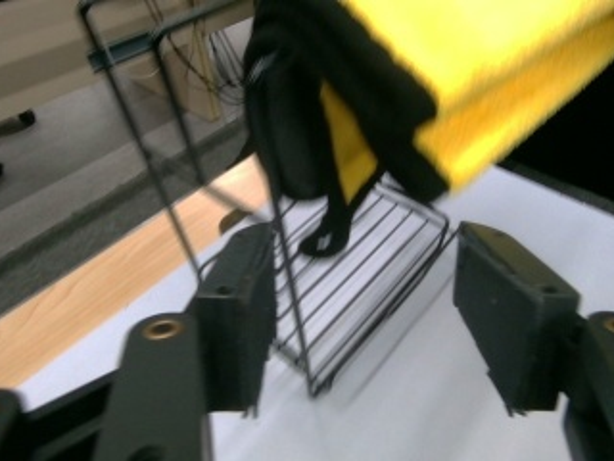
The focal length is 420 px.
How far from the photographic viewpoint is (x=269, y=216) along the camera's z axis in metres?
0.469

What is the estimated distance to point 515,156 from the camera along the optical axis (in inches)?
53.28

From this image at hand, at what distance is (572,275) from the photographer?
38.4 centimetres

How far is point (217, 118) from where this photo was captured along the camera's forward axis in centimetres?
173.7

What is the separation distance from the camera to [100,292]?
0.422 metres

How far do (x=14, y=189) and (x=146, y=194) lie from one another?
1.562 feet

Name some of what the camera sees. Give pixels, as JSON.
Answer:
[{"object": "dark cloth", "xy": [300, 135]}]

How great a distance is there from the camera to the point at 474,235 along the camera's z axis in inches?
3.66

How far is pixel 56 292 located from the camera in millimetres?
425

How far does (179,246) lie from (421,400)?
11.49 inches

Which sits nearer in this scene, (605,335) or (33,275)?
(605,335)

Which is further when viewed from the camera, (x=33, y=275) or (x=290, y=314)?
(x=33, y=275)

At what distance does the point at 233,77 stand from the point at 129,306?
158.8 cm

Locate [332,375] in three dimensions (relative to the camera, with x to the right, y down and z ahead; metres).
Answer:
(0.021, 0.115, 0.330)

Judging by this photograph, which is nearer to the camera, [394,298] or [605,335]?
[605,335]

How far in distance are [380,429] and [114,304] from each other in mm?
275

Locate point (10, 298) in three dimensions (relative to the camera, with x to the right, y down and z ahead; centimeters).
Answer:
(-81.7, 18.8, 117.3)

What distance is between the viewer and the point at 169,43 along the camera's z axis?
141.4 cm
